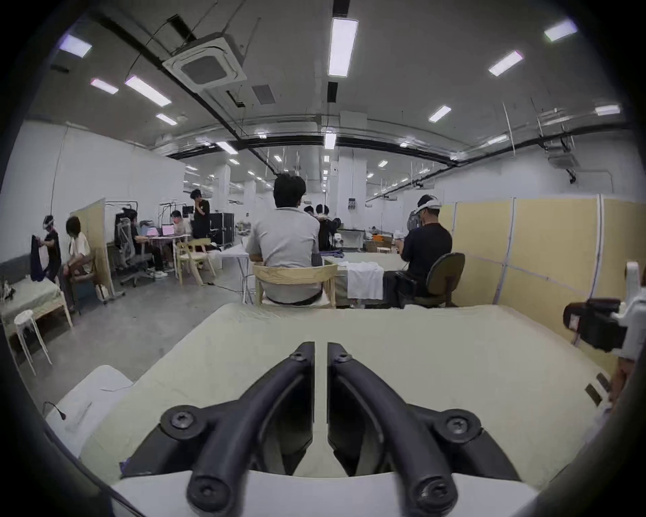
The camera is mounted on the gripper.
Relative to the camera, point <351, 294> sits at a depth of 2.0 m.
Point <177, 170> has a depth from the camera of 4.5 m.
The distance from the camera to point <216, 389> is 0.4 m.
Point <216, 389> and point <351, 294> sit about 1.7 m from each other.
The straight-line distance between point <228, 243> and point <177, 170> is 3.2 m.
From the camera's viewpoint, the closer of point <223, 365> and point <413, 323> is point <223, 365>.
Looking through the camera, point <413, 143> is about 5.9 m away.
